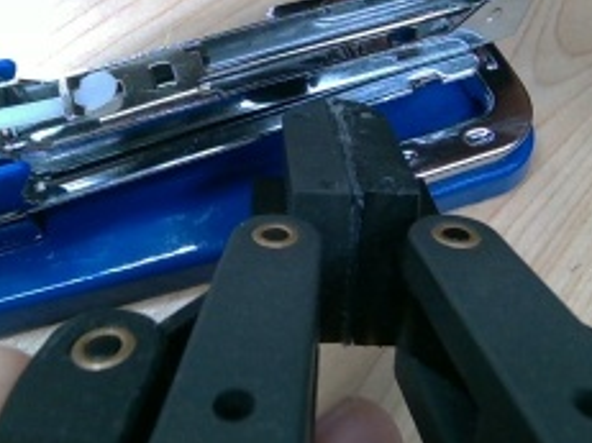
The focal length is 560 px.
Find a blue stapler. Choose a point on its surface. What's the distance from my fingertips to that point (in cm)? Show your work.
Where the fingertips would meet: at (321, 178), depth ≈ 11.4 cm
Blue stapler: at (52, 190), depth ≈ 9.7 cm
Ahead = object depth - fingertip depth = 9.7 - 11.4 = -1.7 cm
Right of the fingertips ≈ -4.8 cm
Down from the fingertips ≈ 0.1 cm
Straight-line distance = √(ahead² + right² + down²) = √((-1.7)² + (-4.8)² + 0.1²) = 5.1 cm
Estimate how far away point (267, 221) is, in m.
0.074
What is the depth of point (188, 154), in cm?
10.2
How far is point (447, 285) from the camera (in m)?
0.062
